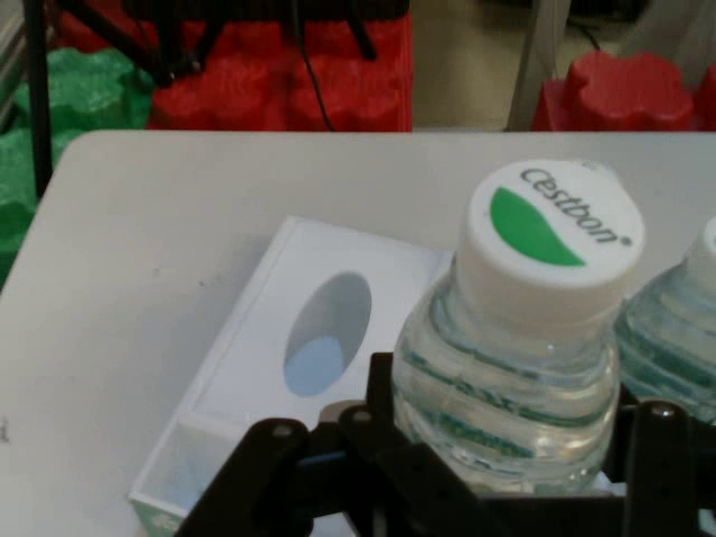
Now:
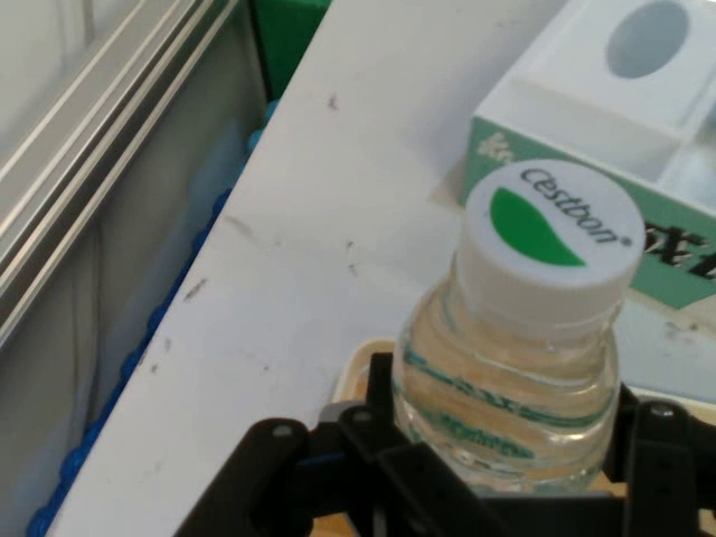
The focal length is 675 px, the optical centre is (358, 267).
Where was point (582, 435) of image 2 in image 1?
moved
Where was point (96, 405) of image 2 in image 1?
out of view
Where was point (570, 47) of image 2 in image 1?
[240, 365]
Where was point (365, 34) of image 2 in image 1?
[43, 322]
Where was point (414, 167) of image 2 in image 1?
[103, 510]
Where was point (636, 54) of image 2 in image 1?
[332, 321]
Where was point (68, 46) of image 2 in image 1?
out of view
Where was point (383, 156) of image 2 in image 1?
[64, 501]
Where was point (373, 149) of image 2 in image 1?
[51, 493]
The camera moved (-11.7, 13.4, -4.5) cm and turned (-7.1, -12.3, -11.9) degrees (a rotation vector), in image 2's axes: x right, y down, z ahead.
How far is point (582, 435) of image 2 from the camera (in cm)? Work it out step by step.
Same point in image 1: it moved, so can't triangulate
Depth ≈ 14.4 cm
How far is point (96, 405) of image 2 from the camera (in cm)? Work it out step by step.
Same point in image 1: out of view, so can't triangulate
Depth ≈ 70.7 cm
